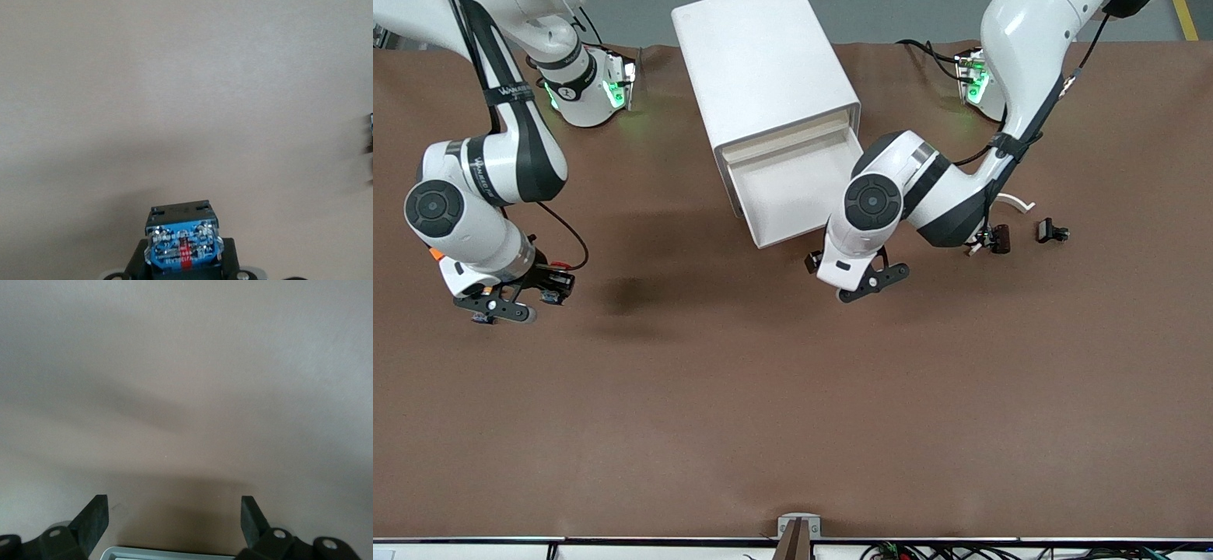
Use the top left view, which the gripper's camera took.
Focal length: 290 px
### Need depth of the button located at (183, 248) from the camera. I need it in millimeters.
The depth is 135 mm.

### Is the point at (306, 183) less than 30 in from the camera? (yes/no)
Yes

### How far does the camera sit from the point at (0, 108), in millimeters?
It's about 288 mm away.

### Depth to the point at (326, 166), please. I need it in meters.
Somewhere near 0.293 m.

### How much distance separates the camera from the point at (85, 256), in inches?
The point at (85, 256) sits about 12.0 in away.

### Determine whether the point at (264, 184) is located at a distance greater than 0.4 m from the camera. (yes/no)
No

